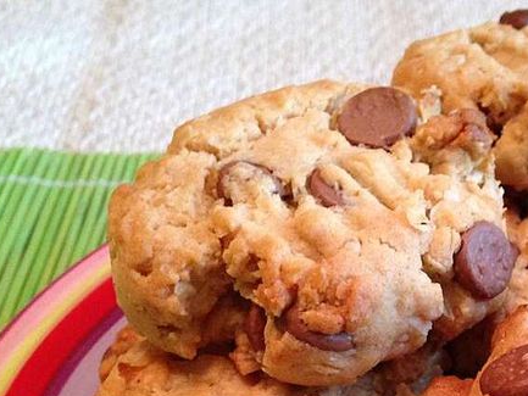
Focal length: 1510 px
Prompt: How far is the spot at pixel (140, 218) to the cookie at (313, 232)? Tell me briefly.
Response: Best guess: 3.0 centimetres.

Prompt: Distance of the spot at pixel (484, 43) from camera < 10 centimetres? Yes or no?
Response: no

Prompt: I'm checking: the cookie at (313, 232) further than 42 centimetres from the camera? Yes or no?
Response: no

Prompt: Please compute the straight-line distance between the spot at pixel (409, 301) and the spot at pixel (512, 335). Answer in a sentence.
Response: I get 1.8 centimetres.

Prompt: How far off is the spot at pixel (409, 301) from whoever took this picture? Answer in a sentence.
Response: It's roughly 22.7 centimetres from the lens.

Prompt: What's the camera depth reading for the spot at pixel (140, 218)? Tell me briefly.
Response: Close to 24.0 centimetres.

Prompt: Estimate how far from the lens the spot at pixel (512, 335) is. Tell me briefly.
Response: Maybe 23.2 centimetres.

